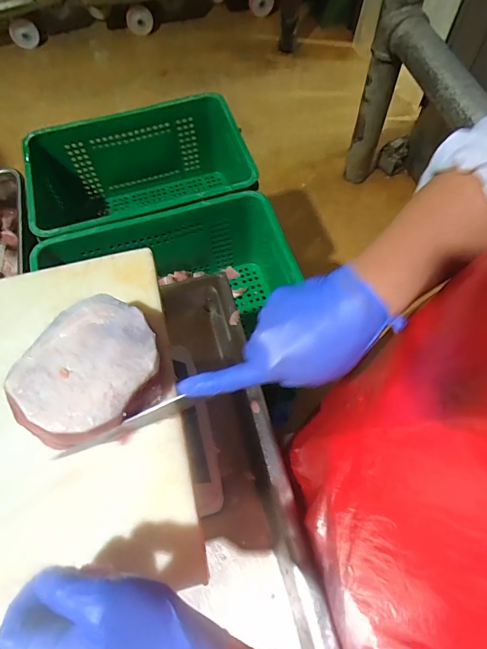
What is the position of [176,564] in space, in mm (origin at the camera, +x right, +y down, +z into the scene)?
(-57, 204, 342)

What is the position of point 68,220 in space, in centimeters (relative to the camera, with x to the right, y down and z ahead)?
(-48.7, -28.8, 111.7)

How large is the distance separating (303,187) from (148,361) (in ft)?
5.994

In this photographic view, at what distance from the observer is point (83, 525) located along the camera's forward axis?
0.362m

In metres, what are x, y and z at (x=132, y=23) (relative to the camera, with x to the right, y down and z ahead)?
(-0.628, -1.702, 2.266)

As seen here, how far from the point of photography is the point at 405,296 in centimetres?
30.6

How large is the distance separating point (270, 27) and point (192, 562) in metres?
2.838

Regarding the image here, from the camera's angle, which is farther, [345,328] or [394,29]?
[394,29]

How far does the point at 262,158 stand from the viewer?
6.392ft

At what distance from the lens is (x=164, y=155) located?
1158 millimetres

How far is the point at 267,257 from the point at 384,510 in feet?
2.527

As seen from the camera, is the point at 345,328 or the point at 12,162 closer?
the point at 345,328

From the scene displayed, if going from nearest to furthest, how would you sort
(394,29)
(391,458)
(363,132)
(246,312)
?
(391,458), (246,312), (394,29), (363,132)

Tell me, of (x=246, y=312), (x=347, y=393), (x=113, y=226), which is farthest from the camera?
(x=246, y=312)

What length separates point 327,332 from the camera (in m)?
0.322

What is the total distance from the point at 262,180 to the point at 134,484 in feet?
6.085

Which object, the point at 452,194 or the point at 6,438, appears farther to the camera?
the point at 6,438

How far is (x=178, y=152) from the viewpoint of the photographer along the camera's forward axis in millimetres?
1163

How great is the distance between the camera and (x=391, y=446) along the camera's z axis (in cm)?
26.3

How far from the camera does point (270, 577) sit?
51.1 centimetres

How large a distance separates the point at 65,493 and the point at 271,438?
10.51 inches

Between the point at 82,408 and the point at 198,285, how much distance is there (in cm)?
35.4

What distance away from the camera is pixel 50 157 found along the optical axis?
41.01 inches
